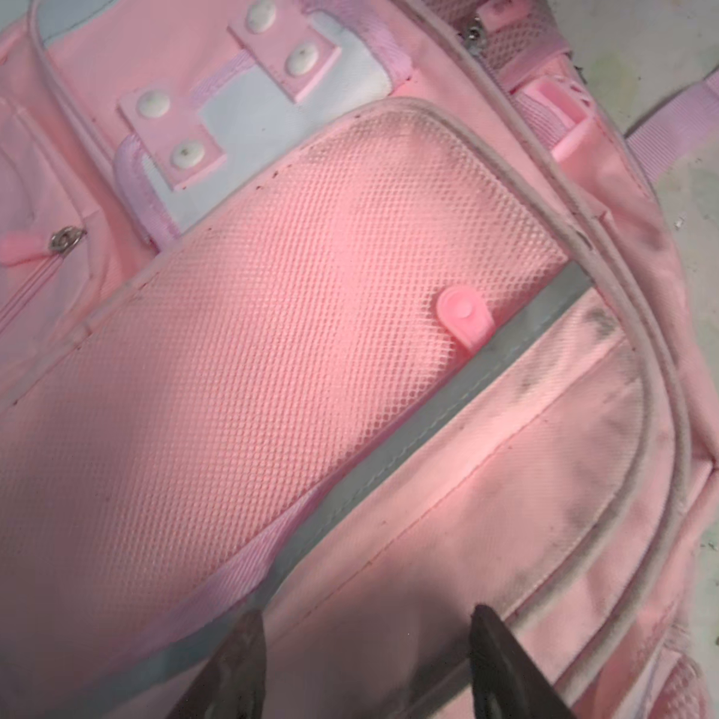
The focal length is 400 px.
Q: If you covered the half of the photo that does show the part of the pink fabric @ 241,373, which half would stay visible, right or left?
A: right
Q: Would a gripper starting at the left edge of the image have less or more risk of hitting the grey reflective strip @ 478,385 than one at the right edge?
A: less
